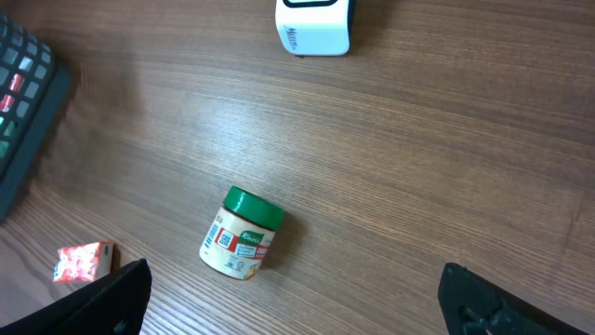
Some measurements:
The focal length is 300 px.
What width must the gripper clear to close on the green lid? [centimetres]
Around 2.4 centimetres, I'd say.
